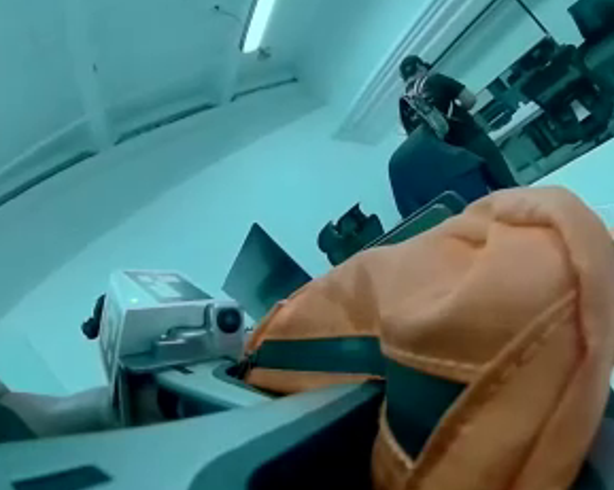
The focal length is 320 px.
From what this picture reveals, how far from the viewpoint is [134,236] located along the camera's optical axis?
2.889m

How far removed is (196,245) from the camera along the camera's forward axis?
9.760 ft

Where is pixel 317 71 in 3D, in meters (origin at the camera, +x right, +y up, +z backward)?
(0.047, 2.152, -3.723)

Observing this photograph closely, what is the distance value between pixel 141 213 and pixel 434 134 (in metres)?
2.717

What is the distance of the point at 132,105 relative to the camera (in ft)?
9.976

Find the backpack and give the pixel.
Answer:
(504, 298)

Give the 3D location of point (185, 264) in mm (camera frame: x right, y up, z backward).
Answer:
(-1066, -171, -2895)

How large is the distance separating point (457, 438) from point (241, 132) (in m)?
3.740

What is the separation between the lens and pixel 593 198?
19.74 inches

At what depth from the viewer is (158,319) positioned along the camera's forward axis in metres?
0.203

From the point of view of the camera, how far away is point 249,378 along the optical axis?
18.1 cm

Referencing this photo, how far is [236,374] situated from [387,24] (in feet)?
11.529

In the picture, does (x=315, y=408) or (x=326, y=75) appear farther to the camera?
(x=326, y=75)

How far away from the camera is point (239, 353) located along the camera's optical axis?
0.226 metres

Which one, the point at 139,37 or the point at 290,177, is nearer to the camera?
the point at 139,37

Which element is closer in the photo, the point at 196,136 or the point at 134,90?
the point at 134,90

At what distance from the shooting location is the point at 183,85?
323.8cm

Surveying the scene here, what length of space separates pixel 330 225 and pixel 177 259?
1505 mm
